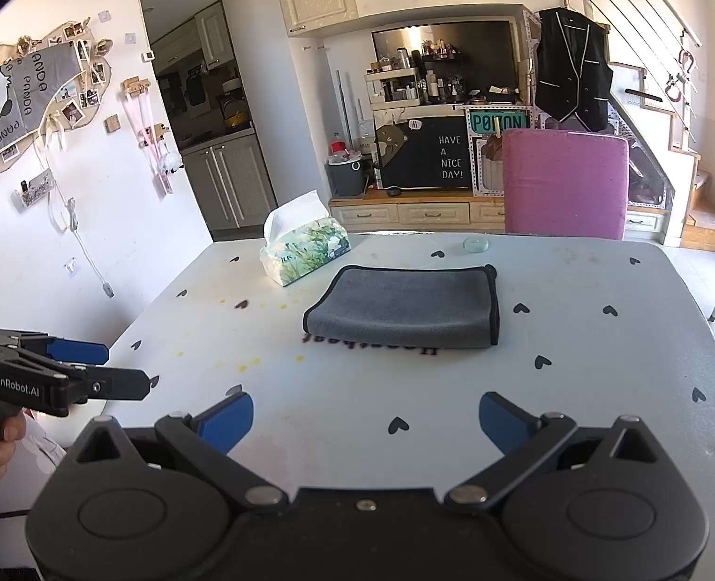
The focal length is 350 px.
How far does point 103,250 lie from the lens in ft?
3.233

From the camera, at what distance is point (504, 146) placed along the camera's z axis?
1.655 meters

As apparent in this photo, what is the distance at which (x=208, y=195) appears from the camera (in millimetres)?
2763

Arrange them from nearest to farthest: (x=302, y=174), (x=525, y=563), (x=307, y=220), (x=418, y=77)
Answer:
(x=525, y=563), (x=307, y=220), (x=418, y=77), (x=302, y=174)

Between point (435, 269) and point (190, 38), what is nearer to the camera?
point (435, 269)

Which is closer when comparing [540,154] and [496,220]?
[540,154]

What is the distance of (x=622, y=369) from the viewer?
0.367 meters

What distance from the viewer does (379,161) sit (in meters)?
2.257

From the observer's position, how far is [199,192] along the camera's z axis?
2.769 metres

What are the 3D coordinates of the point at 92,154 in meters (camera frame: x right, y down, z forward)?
(-0.922, -0.483, 0.884)

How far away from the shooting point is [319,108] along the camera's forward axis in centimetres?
222.7

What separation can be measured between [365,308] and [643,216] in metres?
2.254

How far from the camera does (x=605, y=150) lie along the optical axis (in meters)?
1.420

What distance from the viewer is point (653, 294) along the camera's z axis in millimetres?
455

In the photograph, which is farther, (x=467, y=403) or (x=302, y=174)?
(x=302, y=174)

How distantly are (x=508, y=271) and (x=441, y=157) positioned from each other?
5.560 feet

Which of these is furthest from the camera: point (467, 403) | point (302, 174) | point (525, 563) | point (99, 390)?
point (302, 174)

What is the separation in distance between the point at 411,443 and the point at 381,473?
50mm

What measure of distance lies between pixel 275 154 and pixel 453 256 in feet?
6.710

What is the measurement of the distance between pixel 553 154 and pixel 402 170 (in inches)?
39.51

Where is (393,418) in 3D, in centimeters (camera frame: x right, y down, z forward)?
(4.3, 15.5, 40.4)

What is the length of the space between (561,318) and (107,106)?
1.480 meters

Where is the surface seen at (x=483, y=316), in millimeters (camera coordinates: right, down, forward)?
(178, 36, 473)
